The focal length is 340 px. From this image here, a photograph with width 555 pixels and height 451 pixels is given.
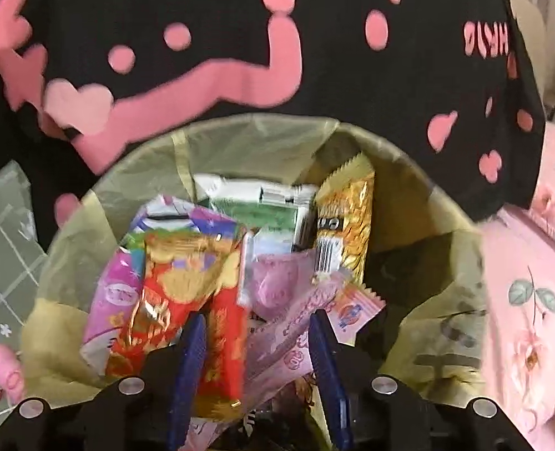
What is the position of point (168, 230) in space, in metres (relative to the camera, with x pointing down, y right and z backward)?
(0.002, -0.058, -0.178)

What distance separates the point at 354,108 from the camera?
13.28 inches

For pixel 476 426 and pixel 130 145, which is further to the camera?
pixel 130 145

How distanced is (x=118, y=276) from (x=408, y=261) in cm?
15.4

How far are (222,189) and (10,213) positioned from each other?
18.1cm

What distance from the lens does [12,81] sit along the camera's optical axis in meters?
0.21

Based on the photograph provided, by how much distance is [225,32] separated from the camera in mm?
236

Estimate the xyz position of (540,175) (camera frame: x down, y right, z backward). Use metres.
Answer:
(-0.131, 0.661, -0.670)

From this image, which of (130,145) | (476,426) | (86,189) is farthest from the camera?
(86,189)

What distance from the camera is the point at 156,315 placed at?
0.465ft

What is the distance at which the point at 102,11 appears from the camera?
0.640ft

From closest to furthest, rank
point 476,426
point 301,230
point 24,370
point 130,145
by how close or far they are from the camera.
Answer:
point 476,426 < point 24,370 < point 301,230 < point 130,145

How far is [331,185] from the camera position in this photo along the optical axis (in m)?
0.20

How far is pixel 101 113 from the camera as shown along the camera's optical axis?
8.63 inches

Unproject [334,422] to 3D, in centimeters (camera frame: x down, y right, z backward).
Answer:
(4.8, 1.5, -7.5)

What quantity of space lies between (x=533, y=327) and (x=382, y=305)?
0.45 meters

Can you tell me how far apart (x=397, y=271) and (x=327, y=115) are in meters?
0.18

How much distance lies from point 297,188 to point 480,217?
56.2cm

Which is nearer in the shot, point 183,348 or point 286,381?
point 183,348

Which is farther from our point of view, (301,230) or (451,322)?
(301,230)

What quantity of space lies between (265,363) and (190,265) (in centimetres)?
5.8

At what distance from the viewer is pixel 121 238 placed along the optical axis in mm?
192

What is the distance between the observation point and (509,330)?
1.309 feet
